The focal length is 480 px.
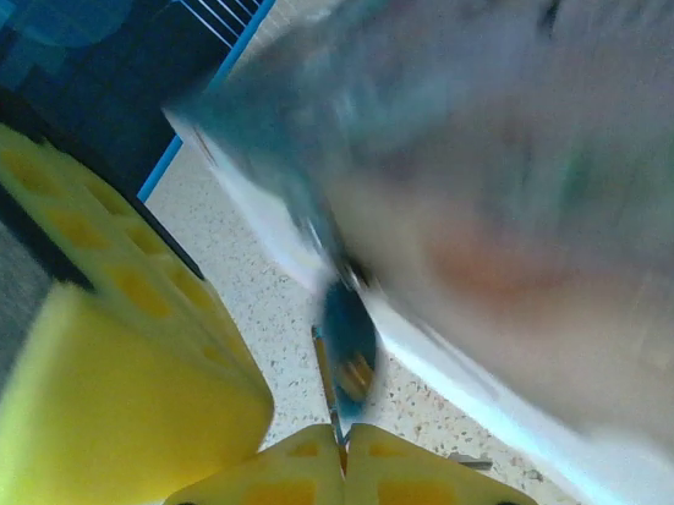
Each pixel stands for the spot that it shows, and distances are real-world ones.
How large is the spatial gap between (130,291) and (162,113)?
0.67m

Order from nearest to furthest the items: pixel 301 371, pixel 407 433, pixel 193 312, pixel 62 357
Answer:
pixel 62 357
pixel 193 312
pixel 407 433
pixel 301 371

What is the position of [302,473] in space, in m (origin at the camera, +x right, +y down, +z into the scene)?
(-0.005, 0.034, 0.071)

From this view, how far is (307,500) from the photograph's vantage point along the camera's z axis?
0.07 m

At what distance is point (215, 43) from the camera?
2.249 ft

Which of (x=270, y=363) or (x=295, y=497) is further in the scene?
(x=270, y=363)

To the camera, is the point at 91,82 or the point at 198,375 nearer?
the point at 198,375

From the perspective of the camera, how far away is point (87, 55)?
0.60 metres

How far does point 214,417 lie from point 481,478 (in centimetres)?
4.0

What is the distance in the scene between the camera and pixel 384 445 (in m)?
0.08

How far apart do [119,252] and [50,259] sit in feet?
0.06

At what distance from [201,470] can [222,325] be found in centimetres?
2.7

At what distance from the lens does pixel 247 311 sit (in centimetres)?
33.9

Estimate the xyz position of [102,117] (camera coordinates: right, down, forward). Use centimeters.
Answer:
(-30.4, -17.4, 62.5)

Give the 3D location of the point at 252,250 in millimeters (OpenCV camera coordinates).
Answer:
(-66, -2, 376)

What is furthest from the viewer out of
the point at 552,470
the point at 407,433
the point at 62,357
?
the point at 407,433

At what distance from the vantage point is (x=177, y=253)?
3.83 inches

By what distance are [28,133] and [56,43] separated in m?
0.61

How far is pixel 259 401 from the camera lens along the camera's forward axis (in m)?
0.07

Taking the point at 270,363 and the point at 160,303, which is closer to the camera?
the point at 160,303

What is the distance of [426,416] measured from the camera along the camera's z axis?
8.30 inches

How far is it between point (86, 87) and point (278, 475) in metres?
0.66

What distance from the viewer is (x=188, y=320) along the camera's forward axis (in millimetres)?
75
